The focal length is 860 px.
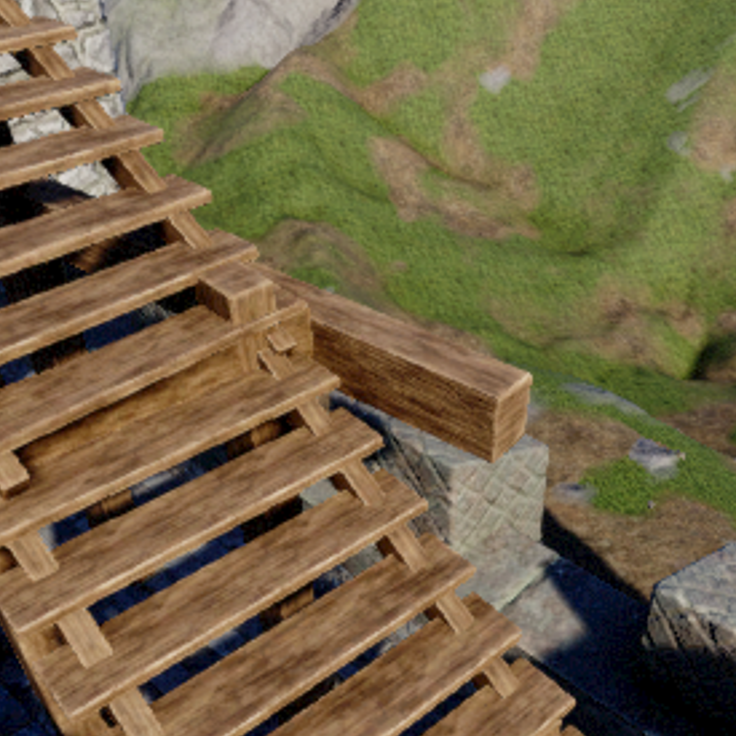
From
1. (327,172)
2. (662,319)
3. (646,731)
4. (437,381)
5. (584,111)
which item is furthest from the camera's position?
(584,111)

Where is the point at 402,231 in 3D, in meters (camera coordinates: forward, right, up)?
(45.53, 1.96, 6.72)

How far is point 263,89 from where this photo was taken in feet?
165

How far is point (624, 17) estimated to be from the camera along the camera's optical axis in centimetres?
5709

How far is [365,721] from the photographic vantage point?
3452mm

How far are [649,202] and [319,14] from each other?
79.1ft

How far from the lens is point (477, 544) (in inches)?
265

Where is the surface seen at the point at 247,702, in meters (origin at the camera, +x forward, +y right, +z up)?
(3.37, -0.49, -1.37)

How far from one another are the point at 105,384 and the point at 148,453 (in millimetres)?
346

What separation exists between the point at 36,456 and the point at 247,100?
49.3m

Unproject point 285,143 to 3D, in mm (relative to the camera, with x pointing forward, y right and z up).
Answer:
(47084, -4073, 11257)

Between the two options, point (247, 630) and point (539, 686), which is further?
point (247, 630)

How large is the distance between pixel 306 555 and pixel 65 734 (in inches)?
76.1

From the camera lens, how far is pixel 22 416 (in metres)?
3.66

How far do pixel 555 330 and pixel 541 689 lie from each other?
128 feet

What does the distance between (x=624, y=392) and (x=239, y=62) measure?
104 feet

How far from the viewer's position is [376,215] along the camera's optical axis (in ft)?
149

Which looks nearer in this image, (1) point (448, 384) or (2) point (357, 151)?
(1) point (448, 384)

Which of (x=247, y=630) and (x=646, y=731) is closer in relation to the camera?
(x=646, y=731)

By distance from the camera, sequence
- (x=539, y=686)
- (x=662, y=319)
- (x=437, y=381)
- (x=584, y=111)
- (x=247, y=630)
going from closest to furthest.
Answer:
(x=539, y=686)
(x=437, y=381)
(x=247, y=630)
(x=662, y=319)
(x=584, y=111)

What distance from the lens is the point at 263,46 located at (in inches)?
2204

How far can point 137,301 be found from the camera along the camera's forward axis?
13.6 ft

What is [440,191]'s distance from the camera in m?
49.6
